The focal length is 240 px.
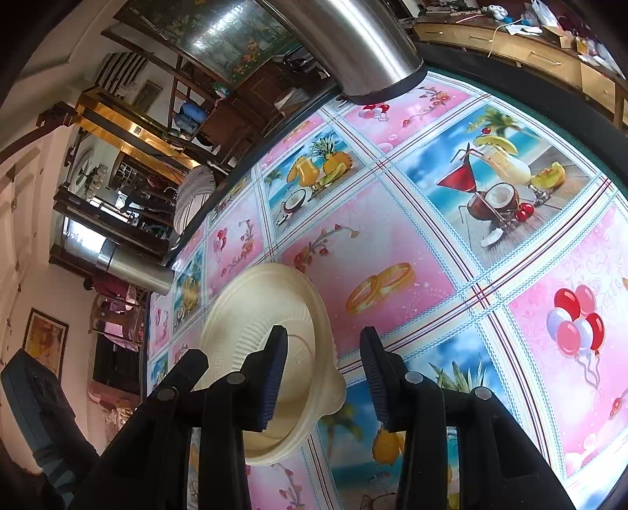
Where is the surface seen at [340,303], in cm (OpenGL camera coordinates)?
(1.5, -2.5, -17.8)

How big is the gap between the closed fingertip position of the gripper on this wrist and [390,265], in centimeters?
7.1

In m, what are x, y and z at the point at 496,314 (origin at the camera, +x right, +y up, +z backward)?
(0.099, -0.025, -0.108)

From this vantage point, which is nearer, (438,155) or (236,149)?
(438,155)

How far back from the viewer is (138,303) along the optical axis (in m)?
2.077

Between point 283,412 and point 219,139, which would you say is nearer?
point 283,412

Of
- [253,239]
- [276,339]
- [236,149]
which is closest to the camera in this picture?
[276,339]

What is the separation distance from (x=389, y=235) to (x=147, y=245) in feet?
14.396

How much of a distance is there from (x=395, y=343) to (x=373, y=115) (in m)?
0.254

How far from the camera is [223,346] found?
198 millimetres

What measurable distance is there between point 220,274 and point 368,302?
22.8cm

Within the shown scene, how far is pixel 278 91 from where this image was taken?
222.7cm

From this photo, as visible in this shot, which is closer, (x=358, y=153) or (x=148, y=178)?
(x=358, y=153)

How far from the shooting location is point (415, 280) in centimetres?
14.8

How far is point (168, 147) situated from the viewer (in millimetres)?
2298

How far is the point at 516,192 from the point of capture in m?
0.118

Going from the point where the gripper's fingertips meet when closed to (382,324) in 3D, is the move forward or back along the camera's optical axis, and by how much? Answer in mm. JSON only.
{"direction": "forward", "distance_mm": 22}

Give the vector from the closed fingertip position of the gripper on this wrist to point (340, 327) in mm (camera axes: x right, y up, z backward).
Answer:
(13, -5, -41)

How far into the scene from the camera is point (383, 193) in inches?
7.57

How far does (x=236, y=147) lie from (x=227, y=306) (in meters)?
1.841

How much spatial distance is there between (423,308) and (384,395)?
79 millimetres

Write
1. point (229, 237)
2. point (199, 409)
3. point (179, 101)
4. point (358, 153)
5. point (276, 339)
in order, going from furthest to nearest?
point (179, 101) → point (229, 237) → point (358, 153) → point (276, 339) → point (199, 409)

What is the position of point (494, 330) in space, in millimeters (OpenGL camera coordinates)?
(97, -34, -106)

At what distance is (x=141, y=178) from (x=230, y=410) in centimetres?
653.6

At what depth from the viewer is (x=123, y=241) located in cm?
307.1

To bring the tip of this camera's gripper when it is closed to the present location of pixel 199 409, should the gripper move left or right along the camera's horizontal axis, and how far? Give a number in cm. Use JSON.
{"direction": "left", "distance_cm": 4.4}

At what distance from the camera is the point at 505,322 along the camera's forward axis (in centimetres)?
10.3
